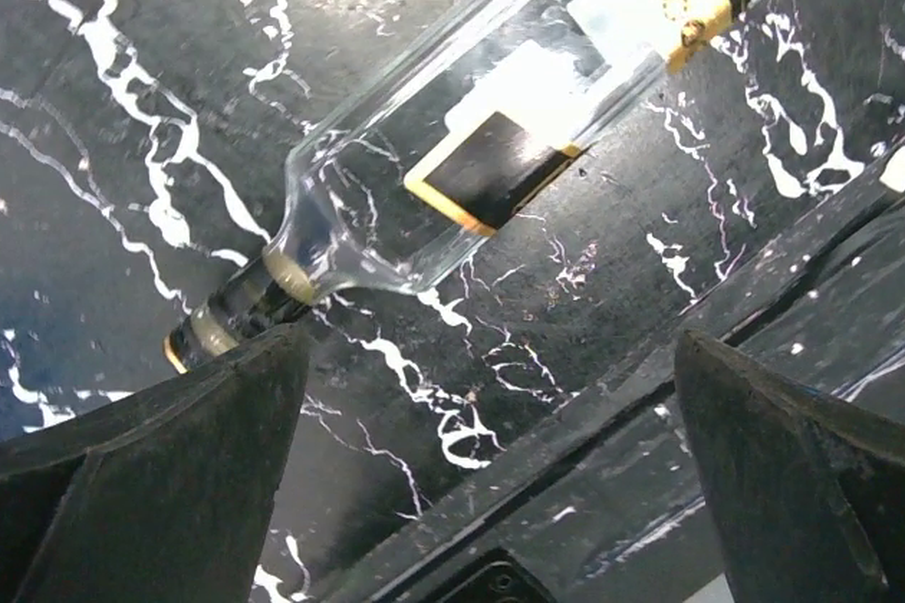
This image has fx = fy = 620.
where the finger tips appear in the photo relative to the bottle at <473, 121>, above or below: below
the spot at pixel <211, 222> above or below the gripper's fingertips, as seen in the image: above
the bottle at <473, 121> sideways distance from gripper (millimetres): left 6
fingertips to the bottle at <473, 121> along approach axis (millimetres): 78
